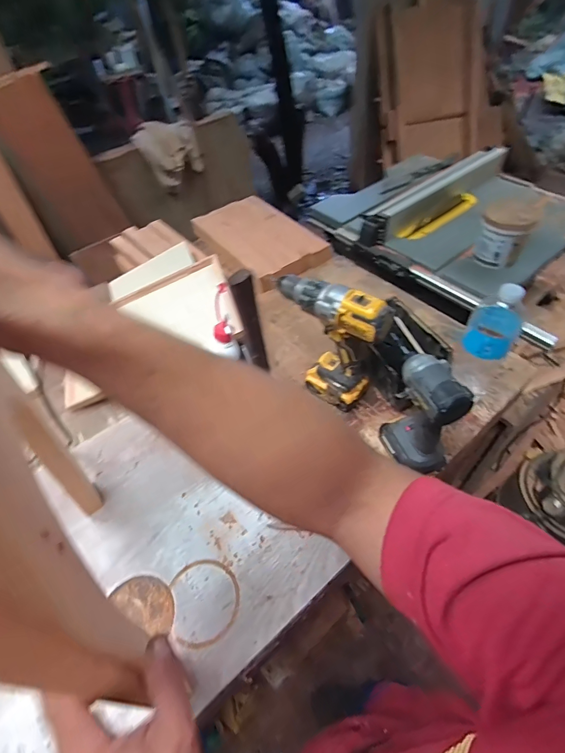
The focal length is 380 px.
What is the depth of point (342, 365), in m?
0.656
